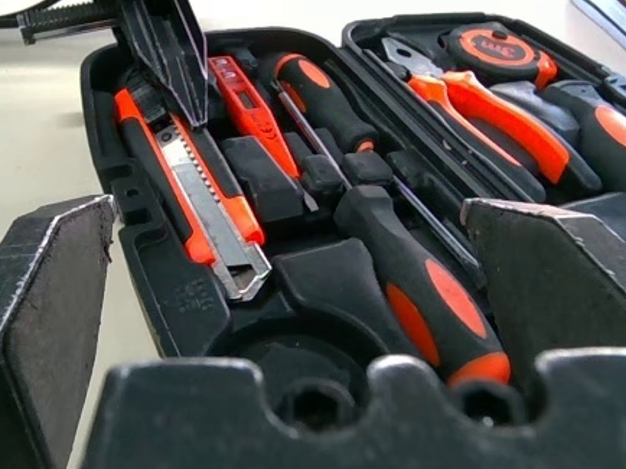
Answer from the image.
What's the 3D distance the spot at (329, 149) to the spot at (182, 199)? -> 81 millimeters
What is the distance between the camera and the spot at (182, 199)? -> 212 millimeters
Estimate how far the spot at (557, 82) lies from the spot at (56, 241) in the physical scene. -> 318 millimeters
